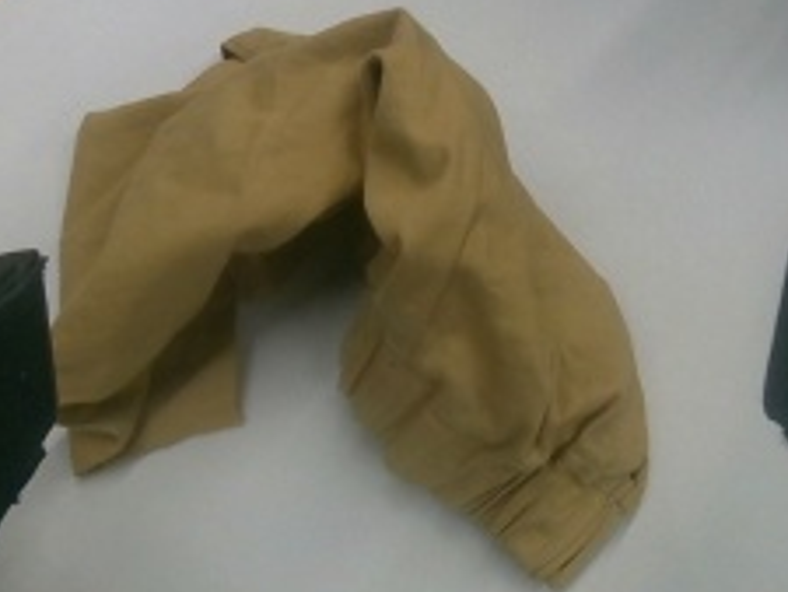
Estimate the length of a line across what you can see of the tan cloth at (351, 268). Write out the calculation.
Physical size ≈ 22.9 cm
Opposite edges: (71, 202), (623, 333)
Apparent size = √((623 − 71)² + (333 − 202)²) = 567 px
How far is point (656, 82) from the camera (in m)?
0.38
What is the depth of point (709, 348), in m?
0.30
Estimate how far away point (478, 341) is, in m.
0.22
